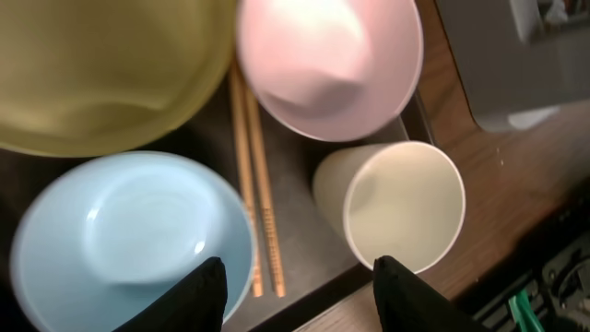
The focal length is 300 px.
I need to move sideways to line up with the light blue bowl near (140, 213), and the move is 10.5 centimeters to the left.
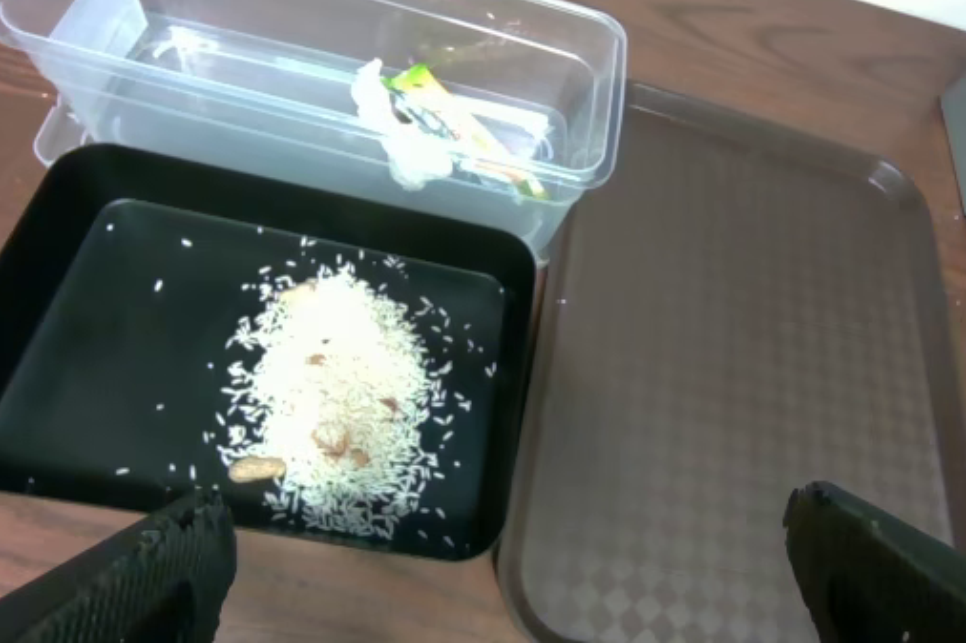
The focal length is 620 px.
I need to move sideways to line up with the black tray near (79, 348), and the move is 23.0 centimeters to the left.
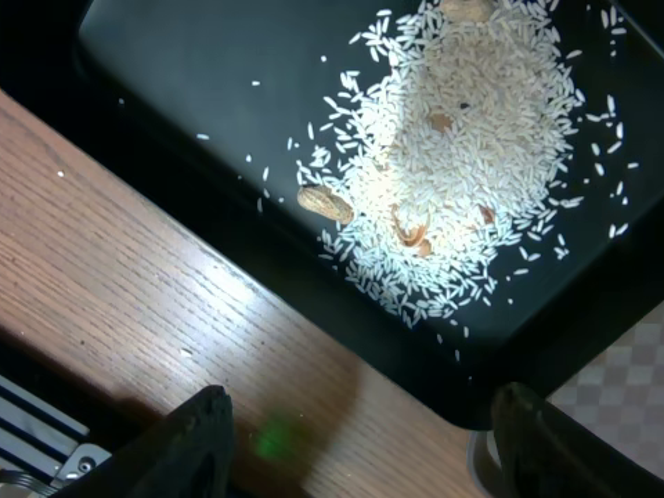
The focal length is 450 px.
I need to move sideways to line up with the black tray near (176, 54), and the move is 8.0 centimeters to the left.
